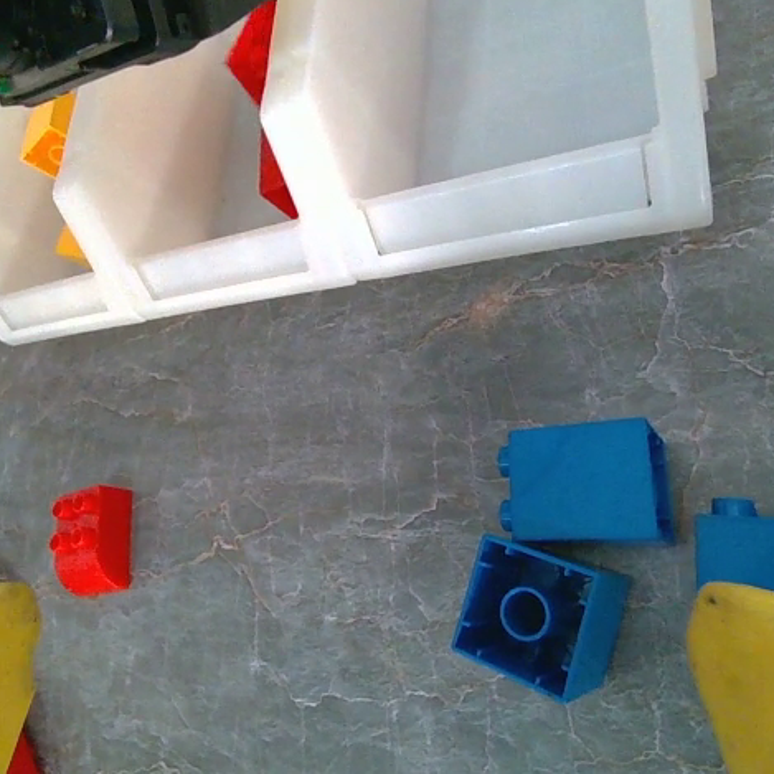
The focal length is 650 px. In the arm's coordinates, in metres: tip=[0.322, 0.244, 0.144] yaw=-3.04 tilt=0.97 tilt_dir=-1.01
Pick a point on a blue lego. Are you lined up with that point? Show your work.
Blue lego: at (542, 616)
Spot straight below the gripper: (557, 619)
Offset right in the picture ≈ -0.006 m
Offset up in the picture ≈ 0.001 m
Picture right, in the arm's axes = (cos(yaw), sin(yaw)) = (cos(-3.04), sin(-3.04)) = (-0.995, -0.101)
Picture up, in the arm's axes = (-sin(yaw), cos(yaw)) = (0.101, -0.995)
Move = offset right × picture right + offset up × picture up = -0.006 × (-0.995, -0.101) + 0.001 × (0.101, -0.995) = (0.006, 0.000) m
Goal = tip + move = (0.322, 0.244) + (0.006, 0.000) = (0.328, 0.244) m
Length of the move = √(0.006² + 0.000²) = 0.006 m
Lined up (within 0.02 m)? 0.006 < 0.02, so yes
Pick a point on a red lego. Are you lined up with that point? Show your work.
Red lego: at (94, 517)
Spot straight below the gripper: (557, 619)
Offset right in the picture ≈ -0.216 m
Offset up in the picture ≈ 0.046 m
Picture right, in the arm's axes = (cos(yaw), sin(yaw)) = (cos(-3.04), sin(-3.04)) = (-0.995, -0.101)
Picture up, in the arm's axes = (-sin(yaw), cos(yaw)) = (0.101, -0.995)
Move = offset right × picture right + offset up × picture up = -0.216 × (-0.995, -0.101) + 0.046 × (0.101, -0.995) = (0.220, -0.024) m
Goal = tip + move = (0.322, 0.244) + (0.220, -0.024) = (0.542, 0.220) m
Length of the move = √(0.220² + (-0.024)²) = 0.221 m
Lined up (within 0.02 m)? 0.221 ≥ 0.02, so no
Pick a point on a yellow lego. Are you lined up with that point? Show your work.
Yellow lego: at (50, 121)
Spot straight below the gripper: (557, 619)
Offset right in the picture ≈ -0.238 m
Offset up in the picture ≈ 0.255 m
Picture right, in the arm's axes = (cos(yaw), sin(yaw)) = (cos(-3.04), sin(-3.04)) = (-0.995, -0.101)
Picture up, in the arm's axes = (-sin(yaw), cos(yaw)) = (0.101, -0.995)
Move = offset right × picture right + offset up × picture up = -0.238 × (-0.995, -0.101) + 0.255 × (0.101, -0.995) = (0.263, -0.230) m
Goal = tip + move = (0.322, 0.244) + (0.263, -0.230) = (0.585, 0.014) m
Length of the move = √(0.263² + (-0.230)²) = 0.349 m
Lined up (within 0.02 m)? 0.349 ≥ 0.02, so no
